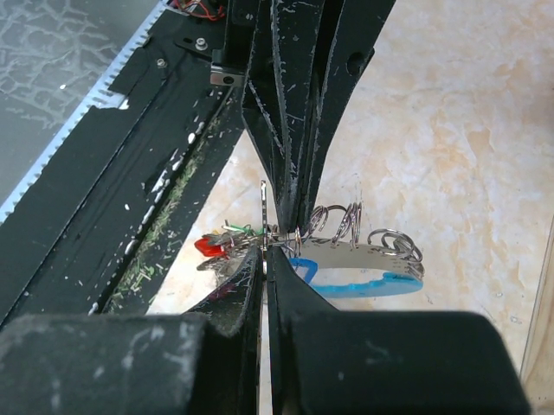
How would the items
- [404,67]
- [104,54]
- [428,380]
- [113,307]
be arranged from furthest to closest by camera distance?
[404,67] > [104,54] > [113,307] > [428,380]

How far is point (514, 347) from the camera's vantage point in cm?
29.9

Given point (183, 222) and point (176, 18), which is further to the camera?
point (176, 18)

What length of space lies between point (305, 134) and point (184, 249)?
0.205m

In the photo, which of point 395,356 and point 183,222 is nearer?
point 395,356

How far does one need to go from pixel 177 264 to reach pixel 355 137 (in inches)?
8.80

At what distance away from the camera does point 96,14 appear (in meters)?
0.395

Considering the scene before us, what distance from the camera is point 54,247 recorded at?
11.89 inches

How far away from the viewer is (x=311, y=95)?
145 millimetres

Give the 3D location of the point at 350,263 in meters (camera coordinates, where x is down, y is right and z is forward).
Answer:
(0.029, 0.040, 0.187)

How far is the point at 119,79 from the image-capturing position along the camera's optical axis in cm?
36.5

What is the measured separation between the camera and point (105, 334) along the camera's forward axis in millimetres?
35

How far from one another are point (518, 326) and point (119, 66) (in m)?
0.481

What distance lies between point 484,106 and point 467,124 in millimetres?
37

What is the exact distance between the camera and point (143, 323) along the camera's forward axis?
0.035 meters

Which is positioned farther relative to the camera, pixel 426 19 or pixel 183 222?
pixel 426 19

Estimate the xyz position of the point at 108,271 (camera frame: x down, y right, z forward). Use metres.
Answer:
(0.054, -0.150, 0.301)

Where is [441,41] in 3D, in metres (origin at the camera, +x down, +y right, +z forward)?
(-0.212, 0.206, 0.421)

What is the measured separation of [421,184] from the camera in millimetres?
350

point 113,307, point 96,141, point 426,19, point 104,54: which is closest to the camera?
point 113,307

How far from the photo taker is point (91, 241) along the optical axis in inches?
12.10

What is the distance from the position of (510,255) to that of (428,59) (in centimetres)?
24.7

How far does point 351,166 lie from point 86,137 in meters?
0.272
